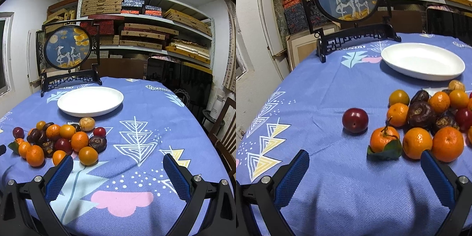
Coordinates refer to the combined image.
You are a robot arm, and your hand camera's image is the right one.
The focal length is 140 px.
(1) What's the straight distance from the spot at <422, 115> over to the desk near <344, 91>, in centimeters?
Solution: 19.4 cm
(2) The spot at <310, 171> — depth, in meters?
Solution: 0.178 m
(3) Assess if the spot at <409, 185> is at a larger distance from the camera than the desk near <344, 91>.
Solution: no
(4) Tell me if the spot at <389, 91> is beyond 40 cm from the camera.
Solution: no
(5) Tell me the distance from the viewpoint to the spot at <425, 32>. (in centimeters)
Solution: 105.1 cm
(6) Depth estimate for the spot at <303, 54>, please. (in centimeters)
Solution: 132.3 cm
